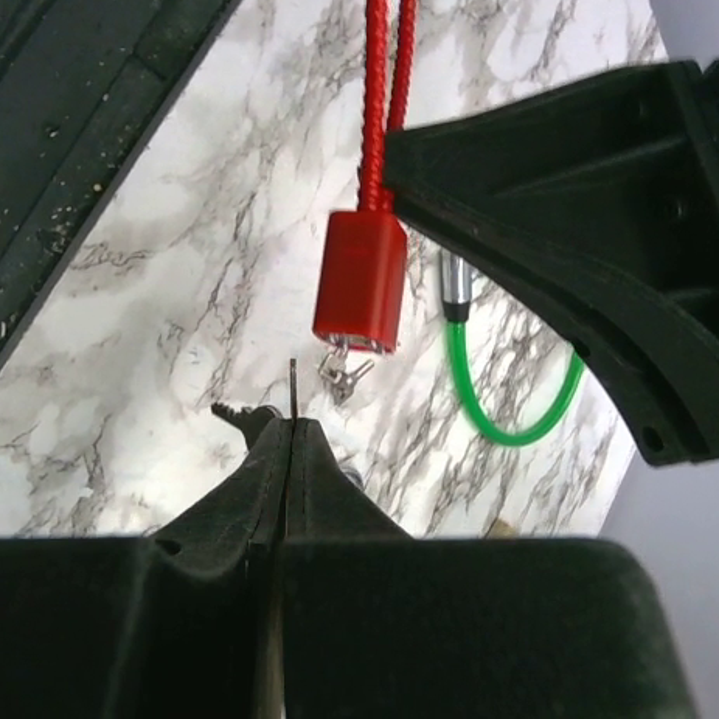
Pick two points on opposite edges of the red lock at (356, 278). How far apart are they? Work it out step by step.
Physical size ≈ 2.0 cm
Edges: (322, 275), (402, 284)
Size in the image = √((402 - 322)² + (284 - 275)²) = 81 px
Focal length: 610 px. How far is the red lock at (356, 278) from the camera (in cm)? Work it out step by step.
Depth = focal length × physical size / size in the image = 610 × 2.0 / 81 = 15.1 cm
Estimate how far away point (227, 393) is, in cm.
37.6
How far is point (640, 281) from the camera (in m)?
0.143
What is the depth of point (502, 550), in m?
0.033
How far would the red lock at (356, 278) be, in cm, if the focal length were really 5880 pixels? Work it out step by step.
Depth = focal length × physical size / size in the image = 5880 × 2.0 / 81 = 145.2 cm
